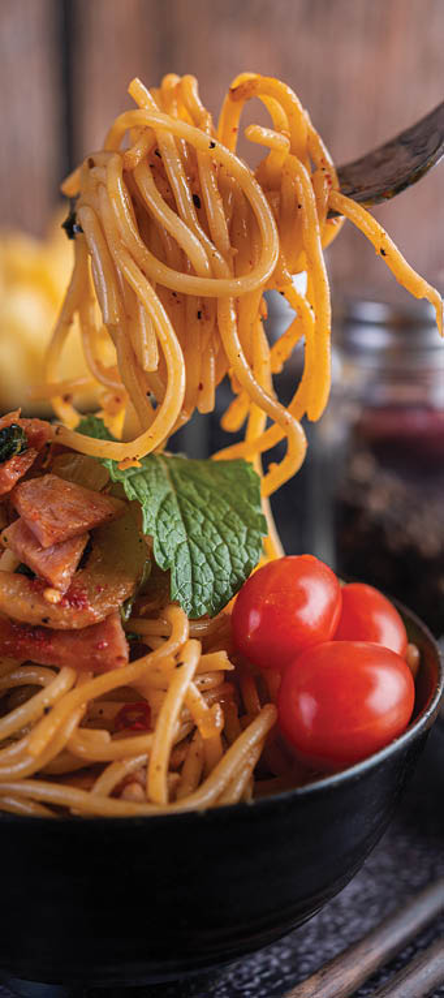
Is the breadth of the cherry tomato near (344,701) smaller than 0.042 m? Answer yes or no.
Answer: yes
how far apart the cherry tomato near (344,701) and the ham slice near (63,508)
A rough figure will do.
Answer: About 0.08 m apart.
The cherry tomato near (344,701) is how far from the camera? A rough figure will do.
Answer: It's 0.31 m away.
